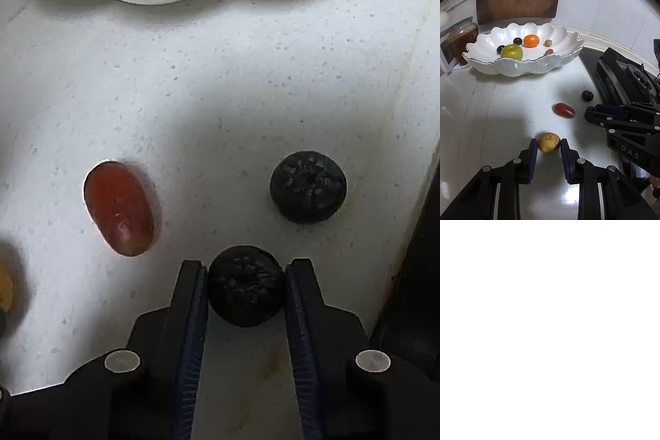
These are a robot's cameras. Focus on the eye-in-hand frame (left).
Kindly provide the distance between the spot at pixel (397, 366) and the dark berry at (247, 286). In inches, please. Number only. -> 1.9
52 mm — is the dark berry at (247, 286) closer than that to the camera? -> nope
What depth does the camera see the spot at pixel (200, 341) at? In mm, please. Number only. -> 104
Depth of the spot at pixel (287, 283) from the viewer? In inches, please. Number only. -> 4.7
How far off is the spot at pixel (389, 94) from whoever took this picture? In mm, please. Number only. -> 151
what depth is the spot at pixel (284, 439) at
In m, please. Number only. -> 0.115
